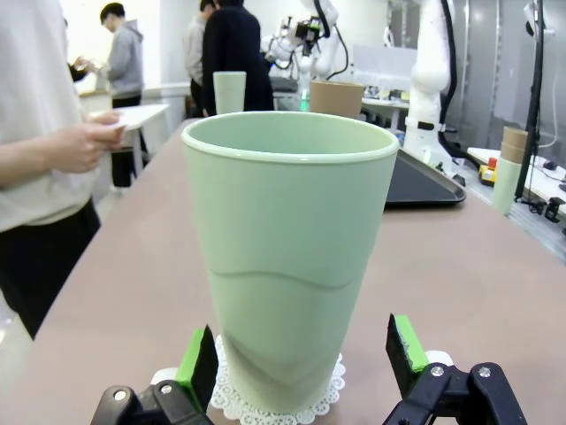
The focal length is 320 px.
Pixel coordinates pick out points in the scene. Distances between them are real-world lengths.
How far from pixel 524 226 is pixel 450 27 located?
62.8 centimetres

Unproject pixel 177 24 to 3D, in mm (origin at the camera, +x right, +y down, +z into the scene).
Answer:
(-1495, -2727, 3817)

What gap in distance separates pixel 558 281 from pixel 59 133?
2.402ft

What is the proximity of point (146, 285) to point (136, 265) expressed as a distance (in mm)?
37

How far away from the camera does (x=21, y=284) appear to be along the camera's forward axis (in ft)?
1.431

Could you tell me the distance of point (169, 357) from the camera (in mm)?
206

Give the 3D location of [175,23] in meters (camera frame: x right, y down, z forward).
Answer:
(-1.497, -2.700, 3.750)

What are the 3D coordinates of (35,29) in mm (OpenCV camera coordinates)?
(-442, -336, 376)

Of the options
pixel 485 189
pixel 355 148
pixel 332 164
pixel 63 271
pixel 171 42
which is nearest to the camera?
pixel 332 164

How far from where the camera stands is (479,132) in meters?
3.194

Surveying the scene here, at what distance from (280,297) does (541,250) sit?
1.418ft

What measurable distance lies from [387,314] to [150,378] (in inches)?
7.57

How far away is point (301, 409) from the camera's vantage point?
0.168 metres

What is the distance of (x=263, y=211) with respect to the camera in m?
0.097

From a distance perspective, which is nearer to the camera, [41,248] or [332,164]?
[332,164]

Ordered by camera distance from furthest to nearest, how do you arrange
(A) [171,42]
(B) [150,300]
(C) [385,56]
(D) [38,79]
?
(A) [171,42]
(C) [385,56]
(D) [38,79]
(B) [150,300]

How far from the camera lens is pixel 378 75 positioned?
2264 millimetres

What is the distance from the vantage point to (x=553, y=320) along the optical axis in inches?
8.97

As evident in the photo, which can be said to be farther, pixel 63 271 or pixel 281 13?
pixel 281 13

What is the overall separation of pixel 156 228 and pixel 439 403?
0.353 metres

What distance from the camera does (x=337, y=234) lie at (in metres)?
0.103

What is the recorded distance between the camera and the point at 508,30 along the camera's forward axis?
229.8 centimetres

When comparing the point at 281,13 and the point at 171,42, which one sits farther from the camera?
the point at 281,13
